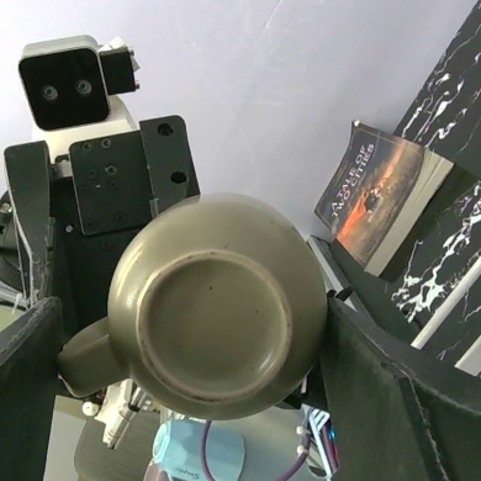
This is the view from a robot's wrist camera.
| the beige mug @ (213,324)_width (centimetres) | 5.7 |
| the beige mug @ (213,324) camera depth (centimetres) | 12.0 |
